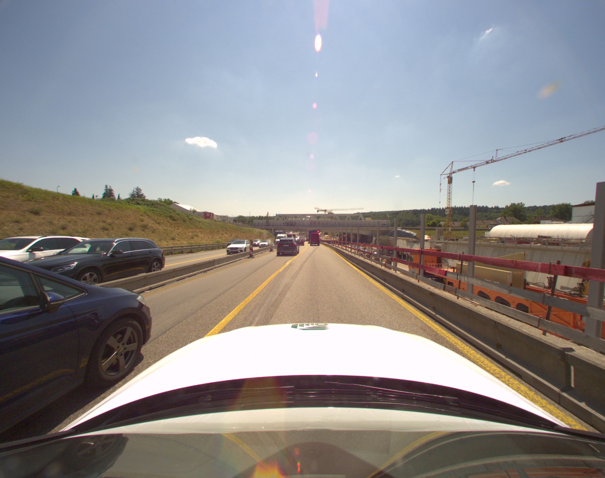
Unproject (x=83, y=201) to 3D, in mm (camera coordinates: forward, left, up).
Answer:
(24861, 24535, 3932)

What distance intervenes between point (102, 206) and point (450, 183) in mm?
83586

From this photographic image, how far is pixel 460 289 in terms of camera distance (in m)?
5.30

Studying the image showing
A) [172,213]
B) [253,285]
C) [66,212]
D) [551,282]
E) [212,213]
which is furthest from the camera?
[212,213]

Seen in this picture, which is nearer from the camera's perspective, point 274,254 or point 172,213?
point 274,254

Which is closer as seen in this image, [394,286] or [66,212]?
[394,286]

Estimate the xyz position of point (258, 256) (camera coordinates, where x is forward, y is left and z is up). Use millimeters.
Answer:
(19861, 4280, -1630)

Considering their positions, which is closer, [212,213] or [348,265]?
[348,265]

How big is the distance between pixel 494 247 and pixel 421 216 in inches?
1160

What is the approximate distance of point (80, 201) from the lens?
80.8ft

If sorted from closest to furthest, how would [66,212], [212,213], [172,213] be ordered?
[66,212]
[172,213]
[212,213]

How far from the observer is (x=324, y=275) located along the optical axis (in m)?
9.16

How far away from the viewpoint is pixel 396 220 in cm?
2178

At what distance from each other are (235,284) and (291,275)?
2596 mm

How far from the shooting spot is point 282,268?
11655 millimetres

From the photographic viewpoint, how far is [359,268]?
441 inches

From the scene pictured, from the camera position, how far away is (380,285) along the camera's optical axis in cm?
724

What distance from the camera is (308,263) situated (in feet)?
44.4

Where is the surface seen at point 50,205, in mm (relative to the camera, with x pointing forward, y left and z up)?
(20373, 23107, 2842)

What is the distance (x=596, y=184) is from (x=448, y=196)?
75.3 metres

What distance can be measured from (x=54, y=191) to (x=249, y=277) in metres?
29.9

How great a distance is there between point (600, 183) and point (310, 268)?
10065 mm

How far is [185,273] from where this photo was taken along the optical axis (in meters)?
9.20
